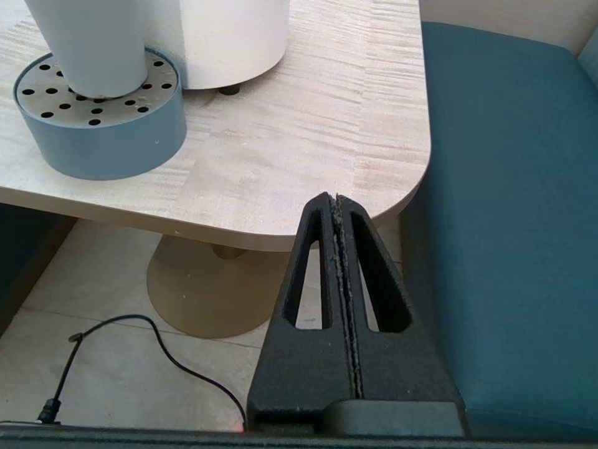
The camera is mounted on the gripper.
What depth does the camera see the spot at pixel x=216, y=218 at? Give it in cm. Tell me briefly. In this image, the depth of the spot at pixel x=216, y=218 is roughly 29.5 centimeters.
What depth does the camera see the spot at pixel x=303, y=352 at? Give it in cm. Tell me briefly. In this image, the depth of the spot at pixel x=303, y=352 is roughly 7.8 centimeters.
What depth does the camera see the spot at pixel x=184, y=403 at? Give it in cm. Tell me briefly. In this image, the depth of the spot at pixel x=184, y=403 is roughly 88.4 centimeters.
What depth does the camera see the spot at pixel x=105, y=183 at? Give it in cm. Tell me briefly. In this image, the depth of the spot at pixel x=105, y=183 is roughly 30.7 centimeters.
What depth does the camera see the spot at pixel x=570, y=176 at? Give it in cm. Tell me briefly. In this image, the depth of the spot at pixel x=570, y=176 is roughly 84.2 centimeters.
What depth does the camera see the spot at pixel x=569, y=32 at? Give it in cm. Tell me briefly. In this image, the depth of the spot at pixel x=569, y=32 is roughly 122.2 centimeters.
